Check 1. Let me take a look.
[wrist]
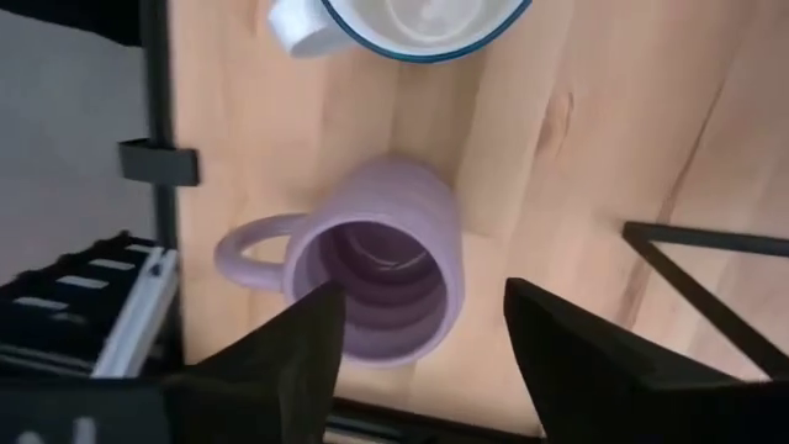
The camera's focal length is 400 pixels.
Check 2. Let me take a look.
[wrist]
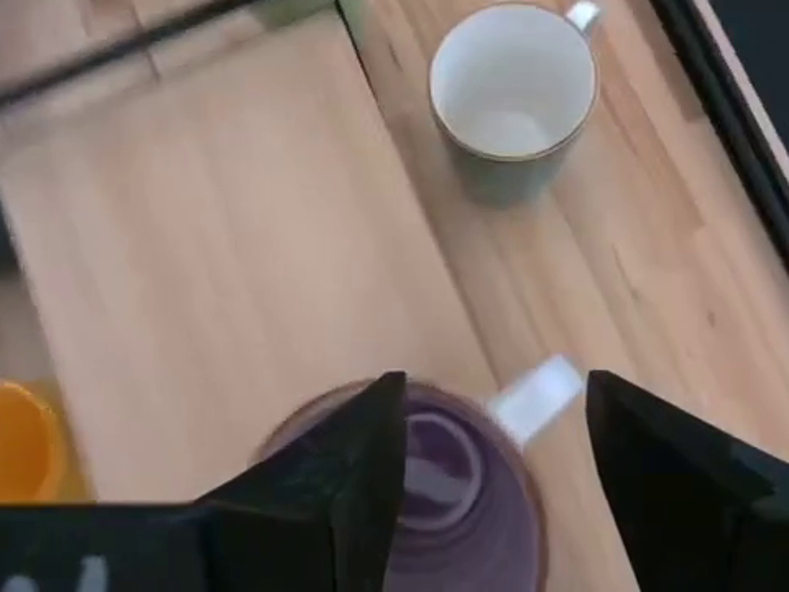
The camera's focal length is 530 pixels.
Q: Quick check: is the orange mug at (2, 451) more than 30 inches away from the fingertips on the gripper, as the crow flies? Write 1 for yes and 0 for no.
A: 0
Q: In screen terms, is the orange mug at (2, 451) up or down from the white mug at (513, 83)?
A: down
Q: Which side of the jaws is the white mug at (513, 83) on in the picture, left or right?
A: right
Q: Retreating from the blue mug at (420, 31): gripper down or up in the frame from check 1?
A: down
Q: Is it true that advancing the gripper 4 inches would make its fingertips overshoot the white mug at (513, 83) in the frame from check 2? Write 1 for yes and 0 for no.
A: 0
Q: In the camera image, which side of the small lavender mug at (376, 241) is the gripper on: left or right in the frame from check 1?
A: right
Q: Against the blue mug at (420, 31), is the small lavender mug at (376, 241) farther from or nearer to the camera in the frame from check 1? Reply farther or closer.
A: farther
